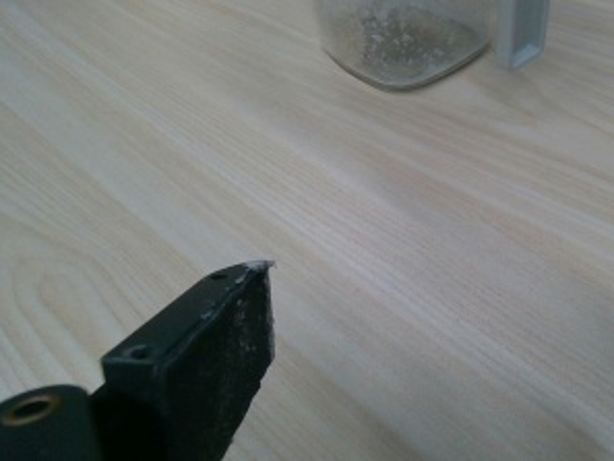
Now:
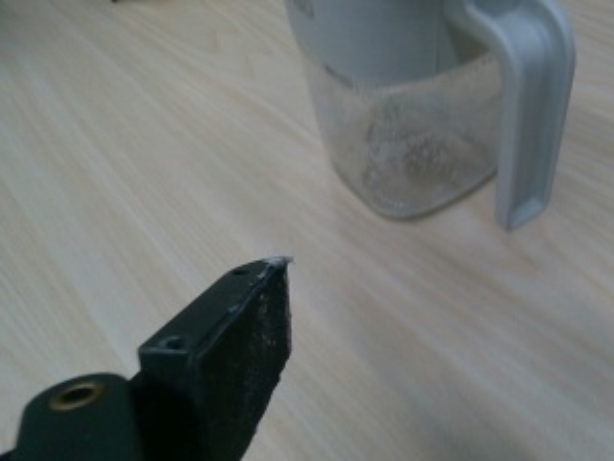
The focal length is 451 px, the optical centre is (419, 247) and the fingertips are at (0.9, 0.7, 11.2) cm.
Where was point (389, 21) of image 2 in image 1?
out of view
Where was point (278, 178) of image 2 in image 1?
[276, 70]
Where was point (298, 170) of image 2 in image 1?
[295, 62]
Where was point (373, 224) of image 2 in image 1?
[376, 98]
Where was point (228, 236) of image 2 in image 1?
[235, 118]
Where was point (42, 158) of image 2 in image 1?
[29, 71]
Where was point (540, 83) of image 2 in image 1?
out of view
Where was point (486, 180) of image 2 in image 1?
[480, 56]
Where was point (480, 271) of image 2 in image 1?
[485, 125]
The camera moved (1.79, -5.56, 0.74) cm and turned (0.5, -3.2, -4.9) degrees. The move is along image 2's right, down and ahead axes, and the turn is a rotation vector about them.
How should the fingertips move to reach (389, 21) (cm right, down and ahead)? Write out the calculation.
In image 1: out of view, so can't triangulate
Estimated depth ≈ 13.4 cm
Right of the camera = (x − centre x) × depth / focal length = (389 − 419) × 13.4 / 451 = -0.9 cm
Down from the camera = (y − centre y) × depth / focal length = (21 − 247) × 13.4 / 451 = -6.7 cm
Offset = (right, down, depth) − fingertips = (-0.9, -6.7, 13.4) − (0.9, 0.7, 11.2) = (-1.8, -7.4, 2.2) cm
Is that point where the fingertips would close? no
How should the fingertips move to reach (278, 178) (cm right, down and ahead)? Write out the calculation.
In image 1: (276, 70)
Lens distortion: small
With the camera's turn undone = (276, 70) rotated by (-0.5, 3.2, 4.9) degrees = (319, 67)
Parallax in y = 67 − 178 = -111 px
Pixels from centre = 67 − 247 = -180 px
Depth = (focal length × move down − pixels from centre × move ahead) / parallax = (451 × (-5.56) − (-180) × 0.74) / (-111) = (-2507.56 − (-133.2)) / (-111) = -2374.36 / (-111) = 21.4 cm
Right of the camera = (x − centre x) × depth / focal length = (278 − 419) × 21.4 / 451 = -6.7 cm
Down from the camera = (y − centre y) × depth / focal length = (178 − 247) × 21.4 / 451 = -3.3 cm
Offset = (right, down, depth) − fingertips = (-6.7, -3.3, 21.4) − (0.9, 0.7, 11.2) = (-7.6, -4.0, 10.2) cm
Is that point where the fingertips would close? no
